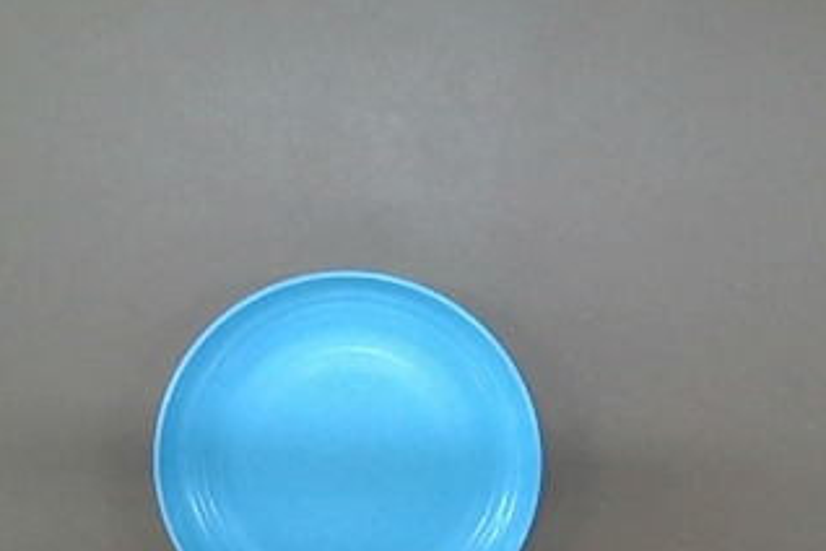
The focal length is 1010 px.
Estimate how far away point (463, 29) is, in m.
0.510
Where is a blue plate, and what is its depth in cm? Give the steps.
Location: (349, 445)
Edge pixels: (154, 462), (538, 462)
Size in pixels = 538 − 154 = 384 px
Actual size ≈ 19.6 cm
Depth = focal length × actual size ÷ size in pixels = 1010 × 19.6 ÷ 384 = 51.6 cm
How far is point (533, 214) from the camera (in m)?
0.523
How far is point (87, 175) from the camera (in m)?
0.519
